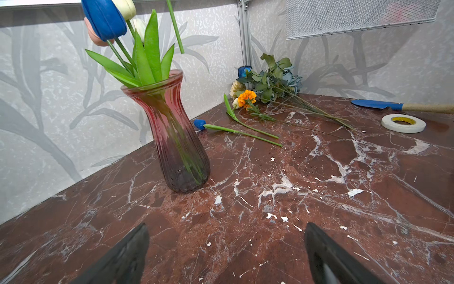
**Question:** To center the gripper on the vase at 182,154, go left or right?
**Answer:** Left for the vase at 182,154.

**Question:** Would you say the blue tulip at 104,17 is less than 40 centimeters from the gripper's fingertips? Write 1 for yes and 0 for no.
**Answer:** 1

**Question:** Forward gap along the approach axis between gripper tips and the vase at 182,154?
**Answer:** Still 20.0 centimeters.

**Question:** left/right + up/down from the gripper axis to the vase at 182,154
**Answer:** It's 8.0 centimeters to the left and 6.9 centimeters down.

